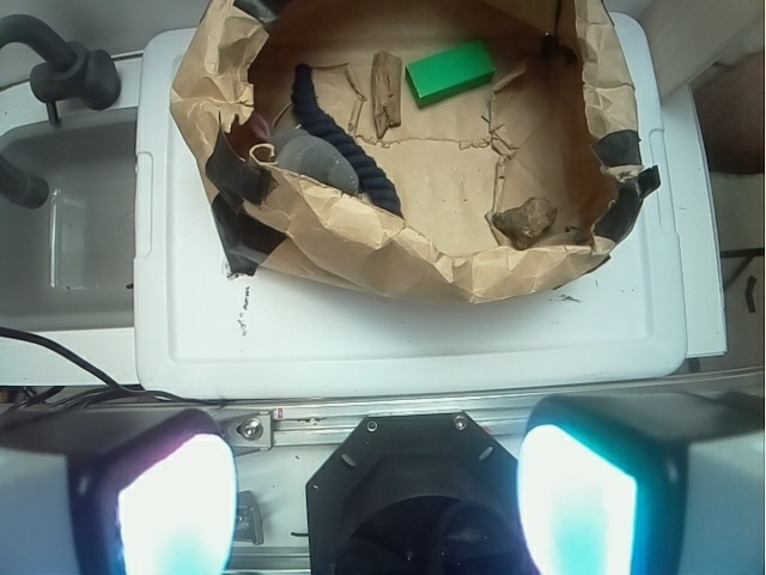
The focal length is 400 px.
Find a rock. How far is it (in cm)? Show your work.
Pixel: (528, 221)
Edges: (505, 235), (543, 197)
Size in the image = sqrt((543 - 505)^2 + (235 - 197)^2) = 54 px
Actual size: about 3.6 cm
Depth = focal length * actual size / size in the image = 400 * 3.6 / 54 = 26.7 cm
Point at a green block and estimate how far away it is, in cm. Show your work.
Pixel: (449, 72)
Edges: (410, 87), (490, 57)
Size in the image = sqrt((490 - 410)^2 + (87 - 57)^2) = 85 px
Actual size: about 6.6 cm
Depth = focal length * actual size / size in the image = 400 * 6.6 / 85 = 31.1 cm
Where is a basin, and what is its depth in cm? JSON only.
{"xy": [90, 228], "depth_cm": 30.6}
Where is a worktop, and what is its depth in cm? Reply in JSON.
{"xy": [419, 342], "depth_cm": 29.0}
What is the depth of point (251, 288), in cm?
29.6
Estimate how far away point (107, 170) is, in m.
0.310
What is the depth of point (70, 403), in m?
0.290
